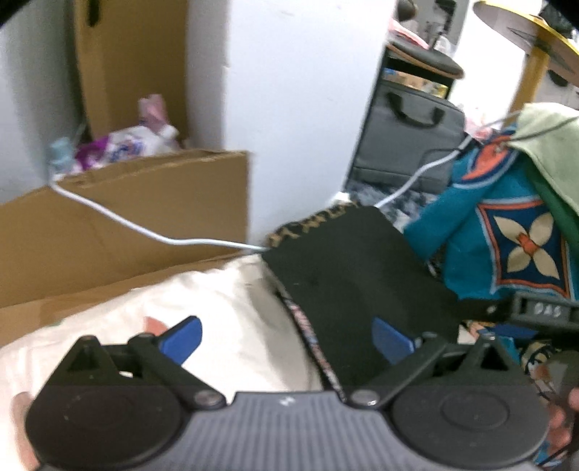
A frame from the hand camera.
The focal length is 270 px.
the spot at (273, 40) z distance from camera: 22.2 centimetres
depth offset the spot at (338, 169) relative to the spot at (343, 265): 7.5 centimetres
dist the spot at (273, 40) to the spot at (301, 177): 21.8 centimetres
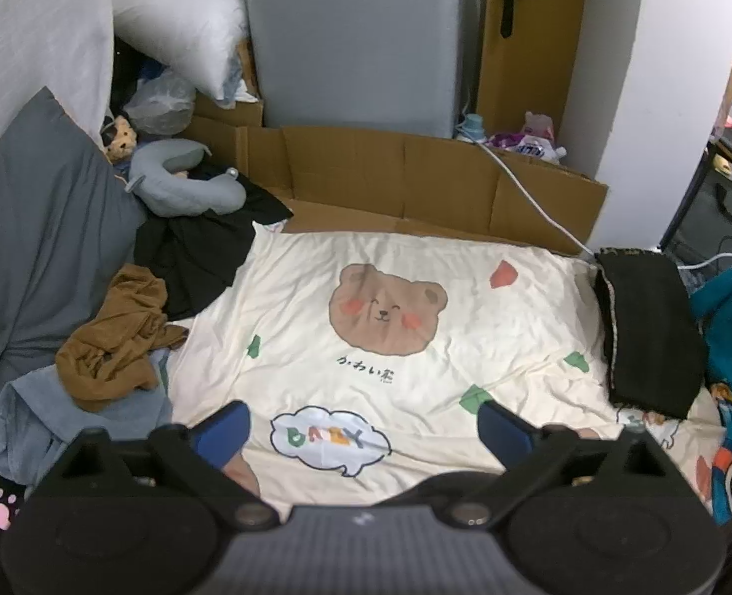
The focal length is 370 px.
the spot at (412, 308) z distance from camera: 62.9 centimetres
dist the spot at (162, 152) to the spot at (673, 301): 102.9 centimetres
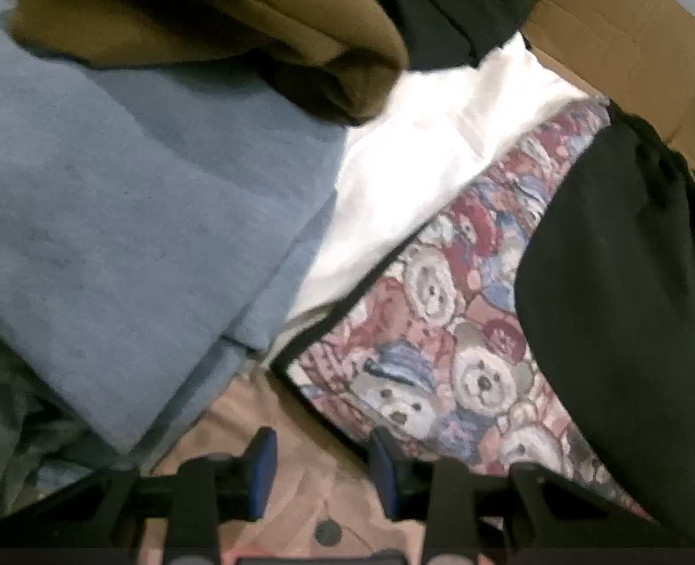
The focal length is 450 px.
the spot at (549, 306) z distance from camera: 23.8 centimetres
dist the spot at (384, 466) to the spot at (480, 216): 18.6 centimetres
